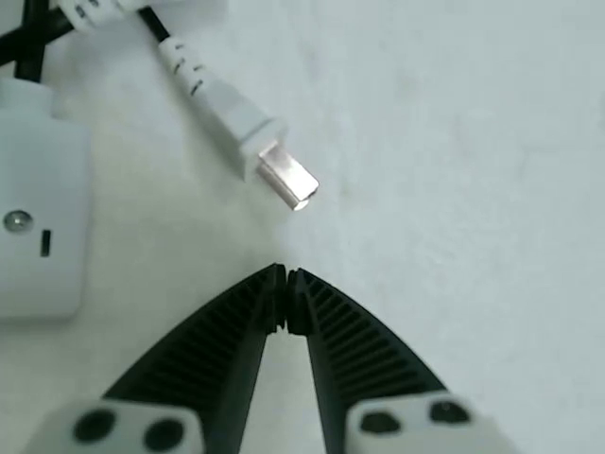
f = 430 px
**Which lies at a shorter distance from the camera: the spot at pixel (239, 128) or the spot at pixel (505, 192)?**
the spot at pixel (239, 128)

**Has the spot at pixel (231, 333) got more than 2.2 inches of space between it and the camera? Answer yes or no.**
yes

**The spot at pixel (239, 128) from the spot at pixel (231, 333), distance?**
1.8 inches

**So how far away from us is the spot at pixel (278, 235) in this picture?**
4.9 inches

**What's the spatial distance between the spot at pixel (385, 424) and the spot at pixel (33, 33)?**
4.2 inches

**I'm checking: the spot at pixel (33, 33) further than 7 inches from the camera? Answer yes or no.**
no

